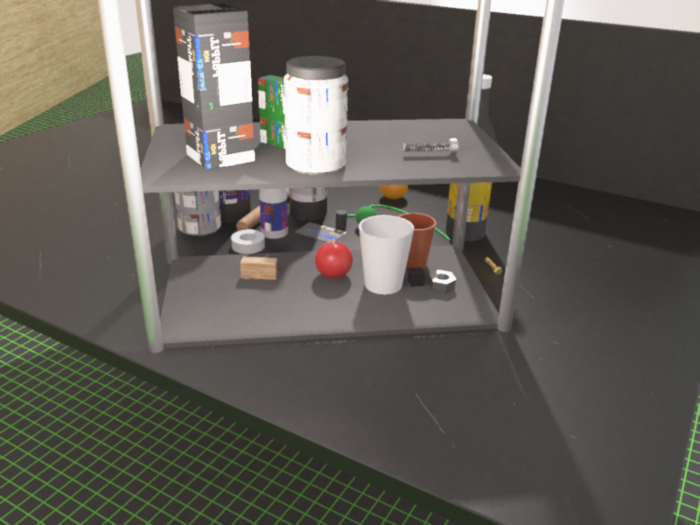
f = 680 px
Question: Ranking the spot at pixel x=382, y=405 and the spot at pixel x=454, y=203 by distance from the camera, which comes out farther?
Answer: Probably the spot at pixel x=454, y=203.

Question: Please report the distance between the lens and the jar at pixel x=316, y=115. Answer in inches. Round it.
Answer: About 34 inches from the camera.

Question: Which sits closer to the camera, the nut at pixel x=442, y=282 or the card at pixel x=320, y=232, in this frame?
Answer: That's the nut.

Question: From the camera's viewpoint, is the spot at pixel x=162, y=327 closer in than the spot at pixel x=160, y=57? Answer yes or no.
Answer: yes

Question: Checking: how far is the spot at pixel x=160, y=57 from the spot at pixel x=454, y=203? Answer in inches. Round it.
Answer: About 47 inches.

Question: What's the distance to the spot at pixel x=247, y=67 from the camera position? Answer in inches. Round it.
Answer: Roughly 35 inches.

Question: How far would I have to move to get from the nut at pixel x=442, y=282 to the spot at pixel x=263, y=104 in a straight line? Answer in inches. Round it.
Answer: 16 inches

